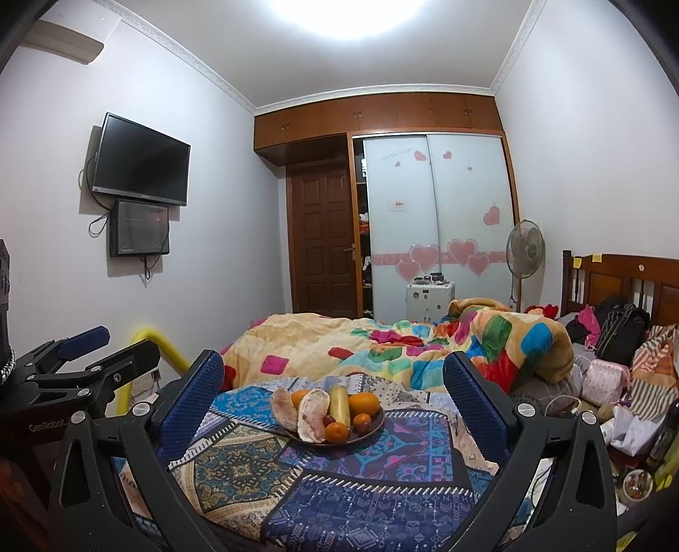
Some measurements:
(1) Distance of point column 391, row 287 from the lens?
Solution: The depth is 229 cm.
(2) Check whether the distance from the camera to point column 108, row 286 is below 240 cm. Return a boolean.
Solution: True
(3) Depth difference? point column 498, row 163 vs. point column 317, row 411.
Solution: About 148 cm.
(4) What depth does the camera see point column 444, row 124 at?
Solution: It's about 198 cm away.
